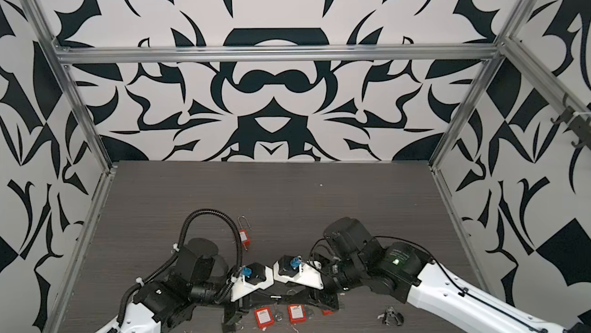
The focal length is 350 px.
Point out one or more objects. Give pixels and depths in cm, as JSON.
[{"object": "bunch of keys", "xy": [389, 313], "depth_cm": 88.5}]
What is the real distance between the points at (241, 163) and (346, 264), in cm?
75.1
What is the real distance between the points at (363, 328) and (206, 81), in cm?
81.2
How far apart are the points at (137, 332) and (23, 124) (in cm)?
65.1
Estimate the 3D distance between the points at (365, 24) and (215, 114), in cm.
51.6
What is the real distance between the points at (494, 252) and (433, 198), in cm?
26.2
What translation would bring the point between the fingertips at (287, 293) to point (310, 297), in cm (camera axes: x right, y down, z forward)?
3.5, -1.6, -8.3
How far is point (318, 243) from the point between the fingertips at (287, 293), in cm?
15.2
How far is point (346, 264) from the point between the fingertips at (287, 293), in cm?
16.5
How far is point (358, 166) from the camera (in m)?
1.255
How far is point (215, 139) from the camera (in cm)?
121.5
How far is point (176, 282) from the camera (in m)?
0.616
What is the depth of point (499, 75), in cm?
98.2
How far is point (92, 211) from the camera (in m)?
1.174
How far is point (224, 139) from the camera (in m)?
1.223
